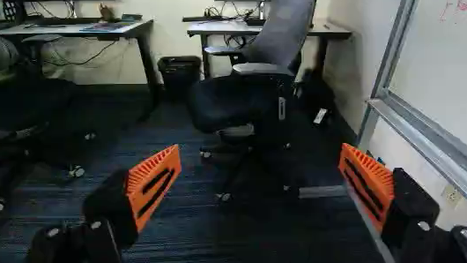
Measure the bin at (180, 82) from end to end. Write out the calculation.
Physical size ~ 42.3 cm
Opposite edges: (179, 57), (181, 100)
Apparent size = sqrt((181 - 179)**2 + (100 - 57)**2) = 43 px
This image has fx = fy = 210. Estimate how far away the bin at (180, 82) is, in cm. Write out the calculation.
Distance = focal length * physical size / apparent size = 210 * 42.3 / 43 = 206.6 cm
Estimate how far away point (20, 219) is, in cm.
102.7
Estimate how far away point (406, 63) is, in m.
0.719
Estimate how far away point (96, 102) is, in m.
2.057
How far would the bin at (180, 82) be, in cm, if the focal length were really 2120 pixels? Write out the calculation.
Distance = focal length * physical size / apparent size = 2120 * 42.3 / 43 = 2085.5 cm
